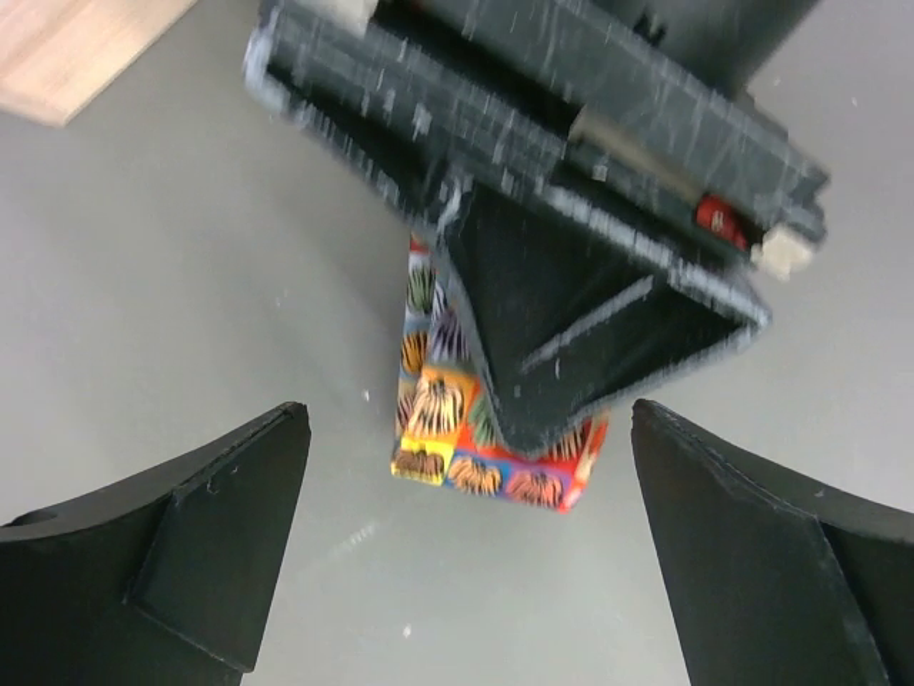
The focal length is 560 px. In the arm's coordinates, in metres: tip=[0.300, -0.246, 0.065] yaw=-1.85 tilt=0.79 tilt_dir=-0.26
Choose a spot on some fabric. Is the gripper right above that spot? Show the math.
Fabric: at (449, 446)
Spot straight below the gripper: (468, 411)
Error right in the picture: about -0.006 m
Error up in the picture: about -0.011 m
Picture right, in the arm's axes = (cos(yaw), sin(yaw)) = (cos(-1.85), sin(-1.85)) = (-0.276, -0.961)
Picture up, in the arm's axes = (-sin(yaw), cos(yaw)) = (0.961, -0.276)
Move = error right * picture right + error up * picture up = -0.006 * (-0.276, -0.961) + (-0.011) * (0.961, -0.276) = (-0.009, 0.009) m
New position = tip + move = (0.300, -0.246) + (-0.009, 0.009) = (0.291, -0.237) m
Length of the move = sqrt((-0.009)^2 + 0.009^2) = 0.013 m
Lined up (within 0.02 m)? 0.013 < 0.02, so yes
